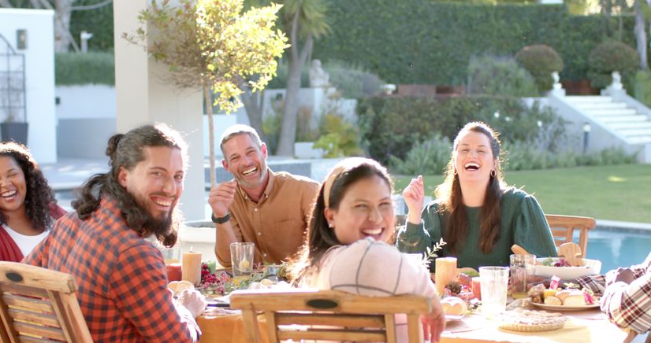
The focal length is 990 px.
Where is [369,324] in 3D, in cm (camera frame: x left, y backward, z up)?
(-9, -212, -33)

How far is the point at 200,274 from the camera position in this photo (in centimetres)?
342

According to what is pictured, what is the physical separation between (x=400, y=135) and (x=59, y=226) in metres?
15.8

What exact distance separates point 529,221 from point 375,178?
159 centimetres

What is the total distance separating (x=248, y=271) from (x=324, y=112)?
49.2 ft

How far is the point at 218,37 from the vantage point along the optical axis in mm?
6690

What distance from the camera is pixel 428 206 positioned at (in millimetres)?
4028

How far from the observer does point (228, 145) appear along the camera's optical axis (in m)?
4.14

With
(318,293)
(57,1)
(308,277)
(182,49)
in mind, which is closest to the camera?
(318,293)

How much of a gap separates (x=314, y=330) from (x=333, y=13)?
1920 centimetres

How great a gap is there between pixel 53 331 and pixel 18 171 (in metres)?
1.33

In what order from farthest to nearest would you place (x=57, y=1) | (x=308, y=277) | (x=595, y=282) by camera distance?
(x=57, y=1), (x=595, y=282), (x=308, y=277)

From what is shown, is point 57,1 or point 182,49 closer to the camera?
point 182,49

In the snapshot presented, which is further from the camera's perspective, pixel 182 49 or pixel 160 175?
pixel 182 49

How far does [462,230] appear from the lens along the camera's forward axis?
12.8ft

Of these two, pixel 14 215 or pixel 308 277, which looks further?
pixel 14 215

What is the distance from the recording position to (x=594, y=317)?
9.50 feet

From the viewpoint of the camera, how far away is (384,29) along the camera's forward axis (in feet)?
71.2

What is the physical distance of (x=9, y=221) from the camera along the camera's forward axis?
12.0 ft

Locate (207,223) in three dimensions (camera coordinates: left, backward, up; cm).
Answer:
(77, -644, -34)

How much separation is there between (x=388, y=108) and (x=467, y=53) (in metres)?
5.18

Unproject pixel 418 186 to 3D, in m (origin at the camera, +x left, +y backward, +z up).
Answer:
(-0.32, -3.48, -0.05)

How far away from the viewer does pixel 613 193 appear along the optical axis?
568 inches
